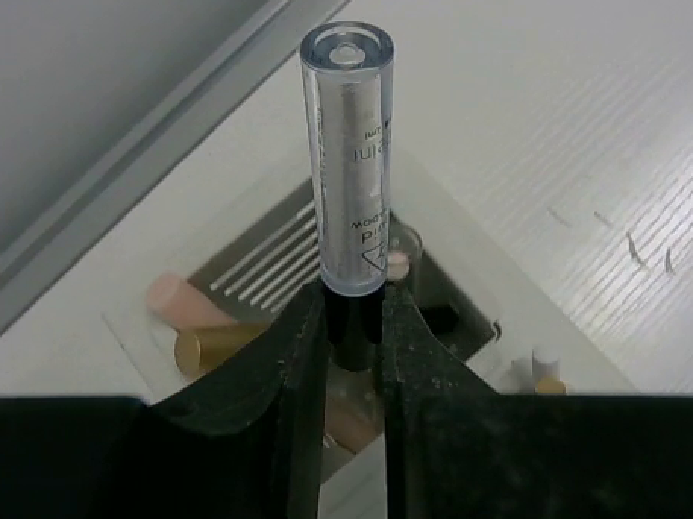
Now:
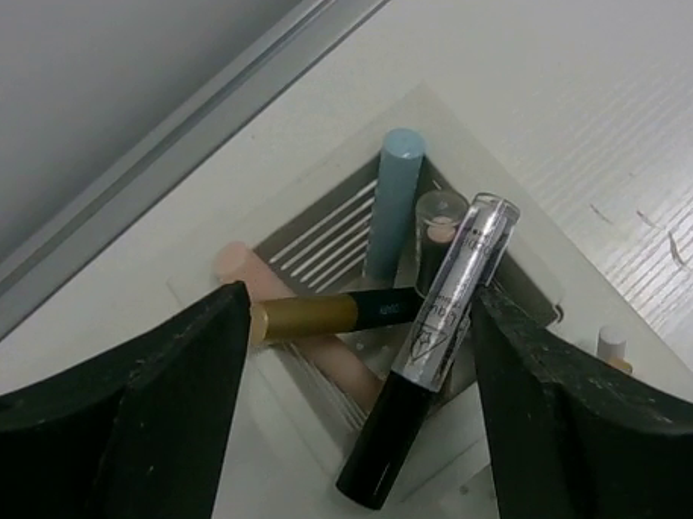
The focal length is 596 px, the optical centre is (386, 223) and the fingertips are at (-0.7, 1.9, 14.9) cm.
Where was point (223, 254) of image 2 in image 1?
[155, 286]
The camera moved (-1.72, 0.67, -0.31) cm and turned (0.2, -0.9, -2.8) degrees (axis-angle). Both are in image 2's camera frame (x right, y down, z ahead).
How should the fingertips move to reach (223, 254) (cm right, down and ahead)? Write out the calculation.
Same point in image 1: (155, 286)
Lens distortion: small
Corrected for the turn = (155, 286) rotated by (-0.2, 0.9, 2.8) degrees = (163, 277)
Disparity in x = 163 - 223 = -60 px
Pixels from centre = 163 - 386 = -223 px
Depth = (focal length * move right - pixels from centre * move ahead) / disparity = (596 * (-1.72) - (-223) * (-0.31)) / (-60) = (-1025.12 - 69.13) / (-60) = -1094.25 / (-60) = 18.2 cm
Right of the camera = (x - centre x) * depth / focal length = (223 - 386) * 18.2 / 596 = -5.0 cm
Down from the camera = (y - centre y) * depth / focal length = (254 - 223) * 18.2 / 596 = 0.9 cm
From the fingertips = (right, down, depth) - fingertips = (-5.0, 0.9, 18.2) - (-0.7, 1.9, 14.9) = (-4.3, -1.0, 3.3) cm
Between the fingers? no
